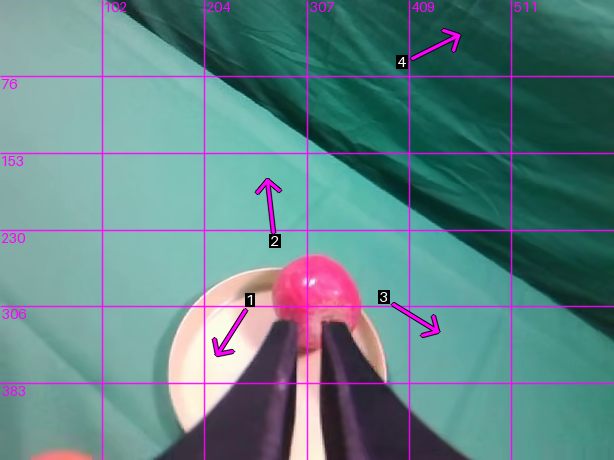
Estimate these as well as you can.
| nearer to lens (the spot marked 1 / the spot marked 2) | The spot marked 1 |
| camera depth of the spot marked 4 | 40.6 cm |
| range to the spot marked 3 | 43.8 cm |
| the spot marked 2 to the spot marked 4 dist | 22.7 cm |
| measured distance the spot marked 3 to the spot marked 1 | 20.3 cm |
